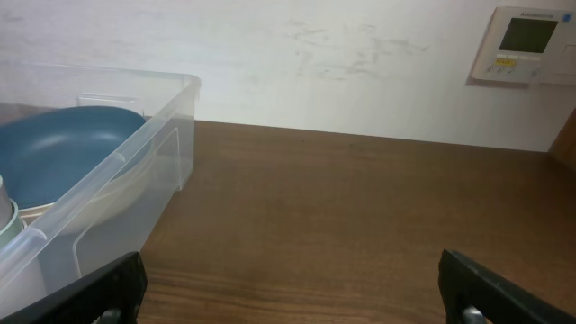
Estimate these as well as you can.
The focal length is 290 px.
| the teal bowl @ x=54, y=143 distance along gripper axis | 29.6 cm |
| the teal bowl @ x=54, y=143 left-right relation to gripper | left |
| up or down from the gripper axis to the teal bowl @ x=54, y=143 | down |
